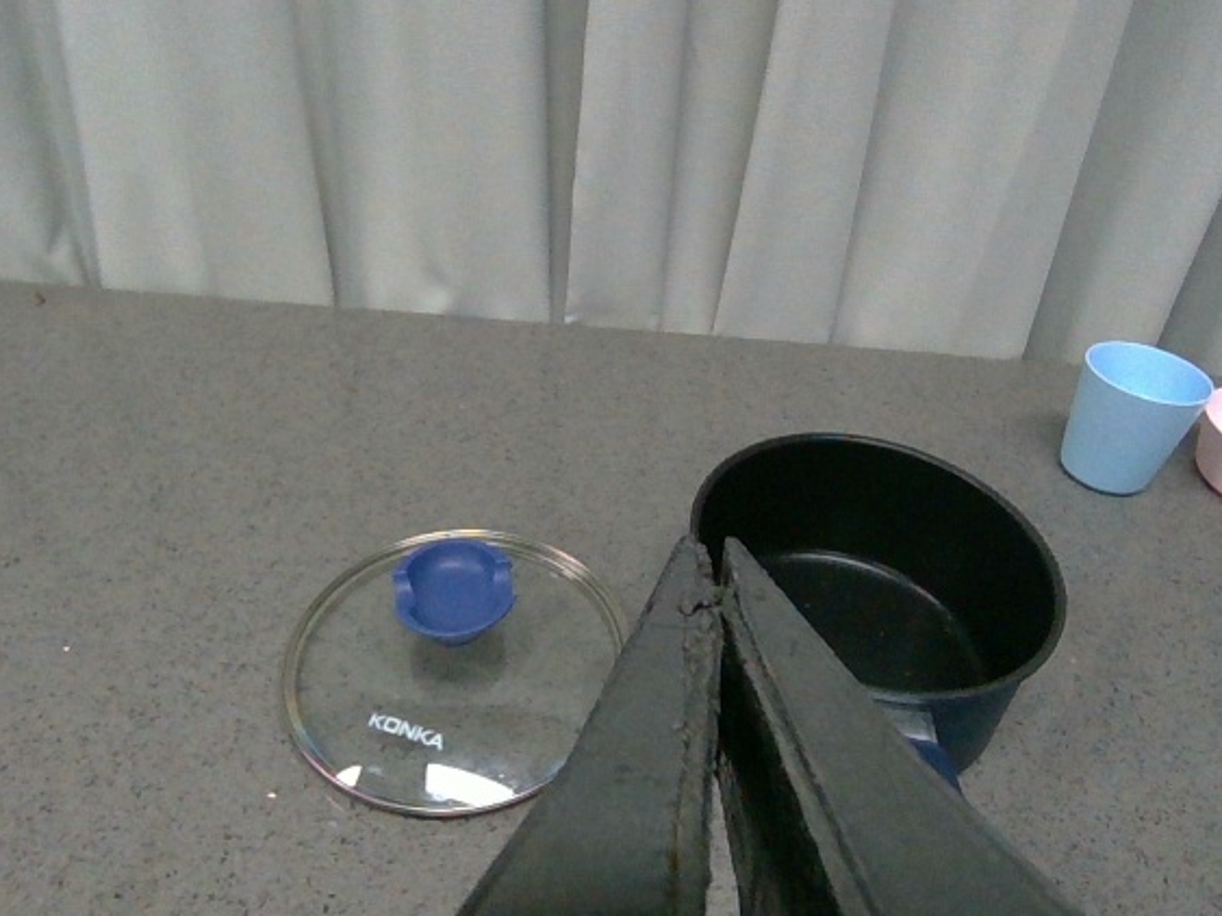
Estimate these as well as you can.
Would taping a card over the right half of the image leave the lid located at (417, 721) mostly uncovered? yes
Reading across the image the way English is read, which one comes later, the lid located at (417, 721) or the blue cup located at (1118, 454)? the blue cup
If this photo were printed mirror-reversed across a two-page spread, which page would the pot located at (930, 584) be on, right or left? left
